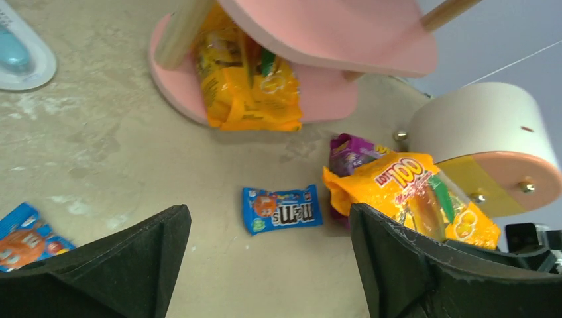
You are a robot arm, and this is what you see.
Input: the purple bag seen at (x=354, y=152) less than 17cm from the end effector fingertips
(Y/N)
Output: N
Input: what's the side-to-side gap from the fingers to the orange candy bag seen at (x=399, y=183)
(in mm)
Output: 128mm right, roughly.
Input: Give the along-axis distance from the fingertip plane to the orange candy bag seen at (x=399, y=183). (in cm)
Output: The orange candy bag seen at (x=399, y=183) is 10.3cm ahead.
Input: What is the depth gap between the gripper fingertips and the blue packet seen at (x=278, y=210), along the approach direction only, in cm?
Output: 13.4cm ahead.
